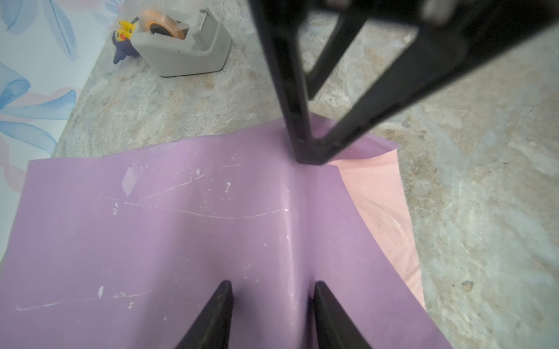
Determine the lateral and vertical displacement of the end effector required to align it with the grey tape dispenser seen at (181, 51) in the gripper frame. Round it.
11 cm left, 11 cm up
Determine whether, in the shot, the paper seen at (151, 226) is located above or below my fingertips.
above
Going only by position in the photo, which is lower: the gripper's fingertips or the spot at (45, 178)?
the gripper's fingertips
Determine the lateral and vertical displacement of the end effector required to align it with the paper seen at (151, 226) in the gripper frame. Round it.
7 cm left, 1 cm up
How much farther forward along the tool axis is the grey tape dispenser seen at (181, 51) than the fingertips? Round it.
22 cm
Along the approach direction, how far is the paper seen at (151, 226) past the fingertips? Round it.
3 cm
